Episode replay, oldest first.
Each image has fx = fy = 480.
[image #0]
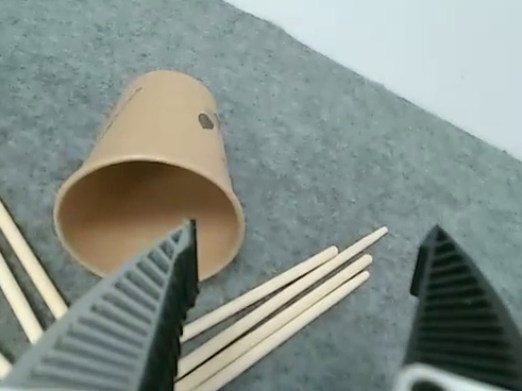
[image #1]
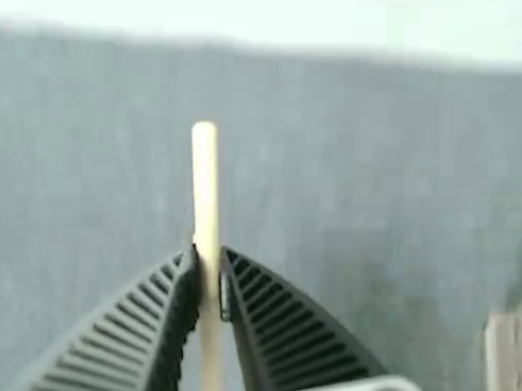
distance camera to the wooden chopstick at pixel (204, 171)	13 cm
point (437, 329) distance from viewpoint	29 cm
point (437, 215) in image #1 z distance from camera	32 cm
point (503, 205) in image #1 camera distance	33 cm
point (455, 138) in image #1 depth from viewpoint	34 cm
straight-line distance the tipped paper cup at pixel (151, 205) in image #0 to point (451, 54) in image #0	31 cm
